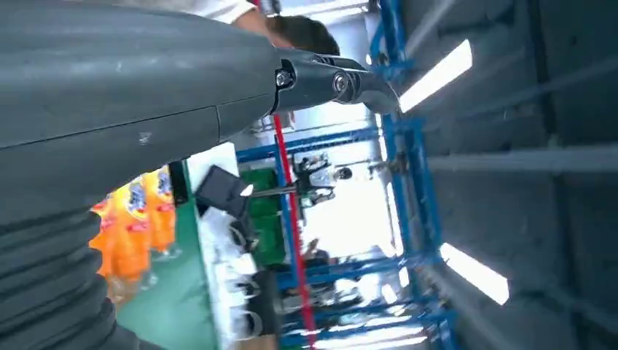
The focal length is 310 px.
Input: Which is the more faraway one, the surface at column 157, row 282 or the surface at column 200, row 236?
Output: surface at column 200, row 236
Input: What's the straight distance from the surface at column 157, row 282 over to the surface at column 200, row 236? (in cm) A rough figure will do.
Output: 27
